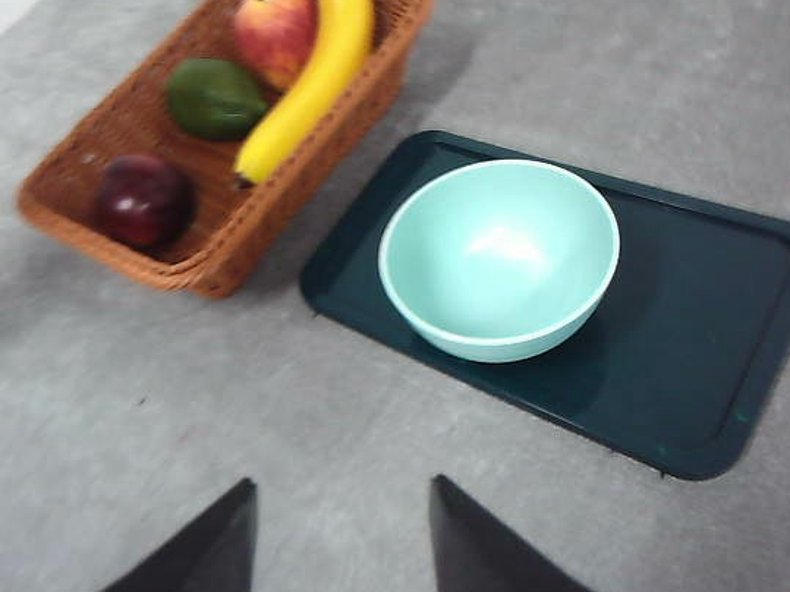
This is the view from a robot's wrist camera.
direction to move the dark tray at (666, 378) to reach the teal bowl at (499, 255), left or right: left
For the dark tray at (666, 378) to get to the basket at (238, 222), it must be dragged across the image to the left.
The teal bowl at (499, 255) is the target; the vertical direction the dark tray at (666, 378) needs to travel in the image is up.
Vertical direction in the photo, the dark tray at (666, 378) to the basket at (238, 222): up.
